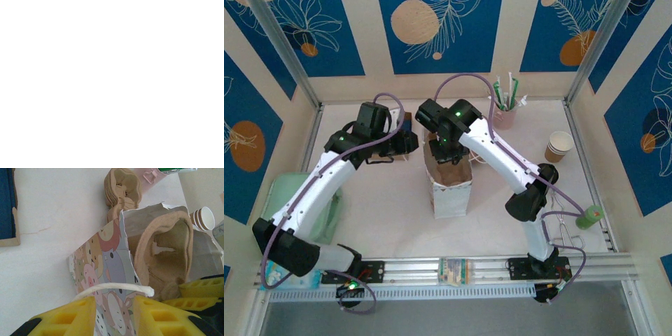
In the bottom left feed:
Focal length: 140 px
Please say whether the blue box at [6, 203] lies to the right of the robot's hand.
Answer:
No
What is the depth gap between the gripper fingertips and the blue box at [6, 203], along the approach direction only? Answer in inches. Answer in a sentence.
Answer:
In the pointing direction, the distance still to close between the jaws and the blue box at [6, 203] is 9.3 in.
